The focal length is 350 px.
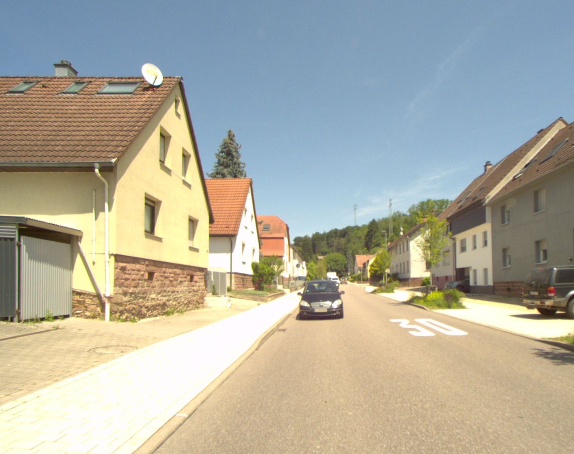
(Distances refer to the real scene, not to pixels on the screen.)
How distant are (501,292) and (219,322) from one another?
19.5 meters

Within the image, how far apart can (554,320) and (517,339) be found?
15.1 ft

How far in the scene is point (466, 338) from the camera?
348 inches

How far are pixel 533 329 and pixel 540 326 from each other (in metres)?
0.96

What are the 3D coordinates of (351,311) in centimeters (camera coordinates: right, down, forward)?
(339, 436, 1746)

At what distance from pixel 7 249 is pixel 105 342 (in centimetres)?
327

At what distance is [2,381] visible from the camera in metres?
5.19

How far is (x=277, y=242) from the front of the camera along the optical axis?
52571 mm

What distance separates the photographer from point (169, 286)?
1418 centimetres

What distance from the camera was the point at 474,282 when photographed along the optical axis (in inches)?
1050

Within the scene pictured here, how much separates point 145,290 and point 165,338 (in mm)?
3846

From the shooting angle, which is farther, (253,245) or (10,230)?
(253,245)

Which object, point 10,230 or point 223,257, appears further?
point 223,257

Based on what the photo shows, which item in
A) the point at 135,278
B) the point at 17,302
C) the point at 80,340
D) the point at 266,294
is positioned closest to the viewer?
the point at 80,340

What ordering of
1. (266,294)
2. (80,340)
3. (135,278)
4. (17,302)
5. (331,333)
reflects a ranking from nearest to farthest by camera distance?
(80,340) → (17,302) → (331,333) → (135,278) → (266,294)

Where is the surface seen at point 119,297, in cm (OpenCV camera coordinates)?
(-491, 215, 1085)

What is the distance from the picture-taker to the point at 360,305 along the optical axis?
2070 cm

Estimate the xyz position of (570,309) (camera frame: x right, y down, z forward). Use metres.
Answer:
(9.05, 2.57, 10.12)

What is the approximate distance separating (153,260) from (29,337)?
5.04m

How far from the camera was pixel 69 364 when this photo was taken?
6.26 metres

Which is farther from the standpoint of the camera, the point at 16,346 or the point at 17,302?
the point at 17,302

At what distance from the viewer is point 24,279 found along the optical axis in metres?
9.13

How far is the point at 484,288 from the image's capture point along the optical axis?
24.7 meters
